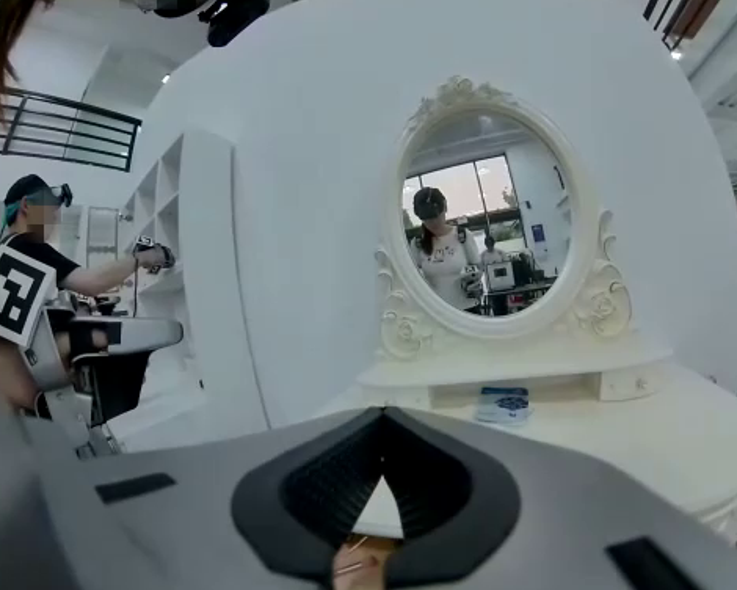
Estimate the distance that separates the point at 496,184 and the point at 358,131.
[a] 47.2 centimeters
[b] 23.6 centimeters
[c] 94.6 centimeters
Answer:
a
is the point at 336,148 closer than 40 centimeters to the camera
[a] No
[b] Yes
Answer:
a
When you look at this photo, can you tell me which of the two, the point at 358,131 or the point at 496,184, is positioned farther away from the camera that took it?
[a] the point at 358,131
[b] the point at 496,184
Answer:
a
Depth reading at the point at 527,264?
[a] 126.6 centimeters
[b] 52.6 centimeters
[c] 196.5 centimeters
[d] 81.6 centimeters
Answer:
b
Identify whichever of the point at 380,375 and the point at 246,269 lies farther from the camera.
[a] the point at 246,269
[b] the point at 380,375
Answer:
a
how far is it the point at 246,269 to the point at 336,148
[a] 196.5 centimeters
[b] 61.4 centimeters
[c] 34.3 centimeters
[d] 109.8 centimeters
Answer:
b
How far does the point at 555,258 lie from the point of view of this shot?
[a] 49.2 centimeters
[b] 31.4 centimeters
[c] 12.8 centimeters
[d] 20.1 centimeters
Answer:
a
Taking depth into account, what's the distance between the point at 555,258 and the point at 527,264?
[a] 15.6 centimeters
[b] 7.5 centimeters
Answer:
b
